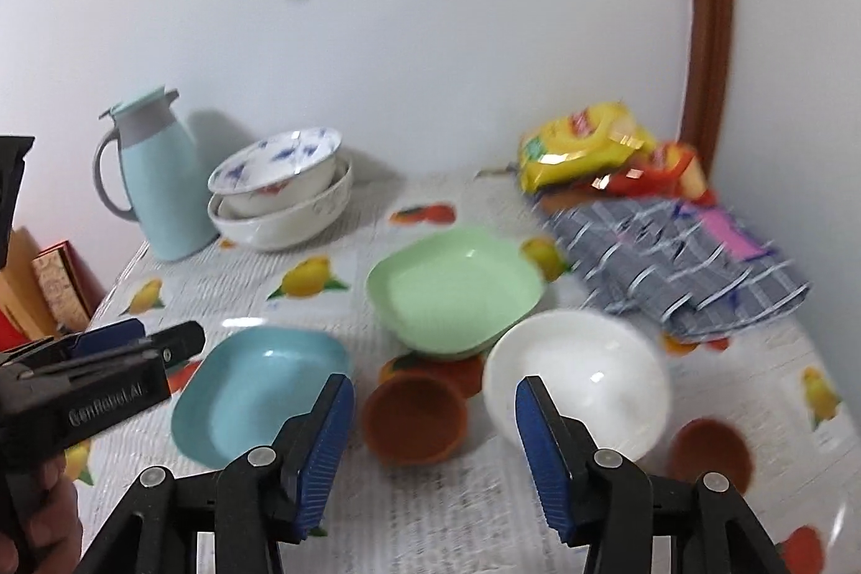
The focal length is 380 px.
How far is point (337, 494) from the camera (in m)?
0.232
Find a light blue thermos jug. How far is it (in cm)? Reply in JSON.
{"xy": [157, 180], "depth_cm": 39.1}
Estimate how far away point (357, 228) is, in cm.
46.8
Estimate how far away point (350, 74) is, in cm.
47.4
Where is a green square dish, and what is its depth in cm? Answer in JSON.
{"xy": [455, 289], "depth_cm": 37.5}
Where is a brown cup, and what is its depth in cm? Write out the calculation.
Position in the image: (418, 416)
Endpoints: (362, 421), (467, 421)
Apparent size = 467 - 362 = 105 px
True size: about 7.1 cm
Depth = focal length * true size / apparent size = 380 * 7.1 / 105 = 25.7 cm
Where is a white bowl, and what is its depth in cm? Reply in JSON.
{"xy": [583, 379], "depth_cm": 26.5}
